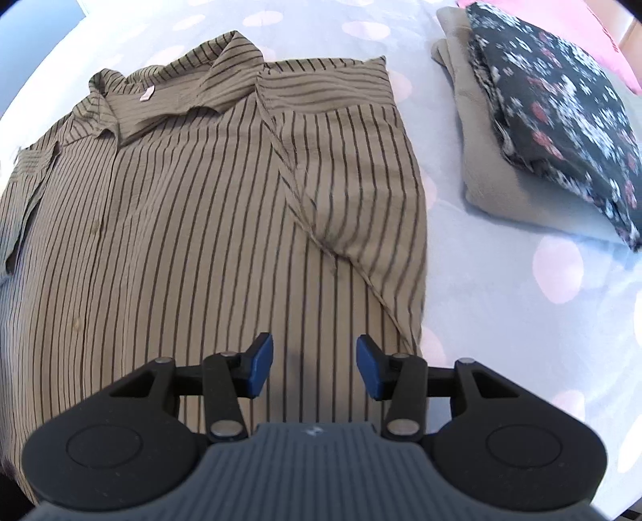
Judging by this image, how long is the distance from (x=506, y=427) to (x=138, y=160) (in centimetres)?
36.2

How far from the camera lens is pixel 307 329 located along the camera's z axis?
0.690 ft

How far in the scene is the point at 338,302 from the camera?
0.22 metres

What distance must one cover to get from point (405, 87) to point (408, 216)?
7.35 inches

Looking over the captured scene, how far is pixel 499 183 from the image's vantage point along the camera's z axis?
20.0cm

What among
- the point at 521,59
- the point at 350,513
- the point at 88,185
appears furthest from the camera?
the point at 88,185

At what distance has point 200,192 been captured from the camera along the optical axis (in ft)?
0.81

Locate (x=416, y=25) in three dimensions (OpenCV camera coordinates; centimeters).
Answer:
(16.2, -39.9, 33.9)

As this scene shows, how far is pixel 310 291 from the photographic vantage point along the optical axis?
0.717ft

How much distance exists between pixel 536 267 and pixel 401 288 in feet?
0.45

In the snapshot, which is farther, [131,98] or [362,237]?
[131,98]

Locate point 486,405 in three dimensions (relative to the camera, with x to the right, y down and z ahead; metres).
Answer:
(0.043, 0.034, 0.061)

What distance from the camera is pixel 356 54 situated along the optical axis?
1.023 ft

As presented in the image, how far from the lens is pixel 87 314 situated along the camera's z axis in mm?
223

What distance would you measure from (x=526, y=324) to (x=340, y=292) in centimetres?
16.1

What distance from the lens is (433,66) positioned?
0.30m

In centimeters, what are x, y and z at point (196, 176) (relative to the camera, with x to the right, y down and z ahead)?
(-11.1, -8.8, 25.3)

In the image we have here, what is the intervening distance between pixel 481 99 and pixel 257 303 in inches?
10.75

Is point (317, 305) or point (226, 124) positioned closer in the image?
point (317, 305)

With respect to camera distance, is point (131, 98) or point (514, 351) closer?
point (514, 351)

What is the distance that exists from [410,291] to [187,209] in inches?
7.74

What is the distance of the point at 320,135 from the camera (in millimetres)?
252

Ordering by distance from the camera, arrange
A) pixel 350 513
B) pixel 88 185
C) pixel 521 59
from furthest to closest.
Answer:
pixel 88 185 > pixel 521 59 > pixel 350 513
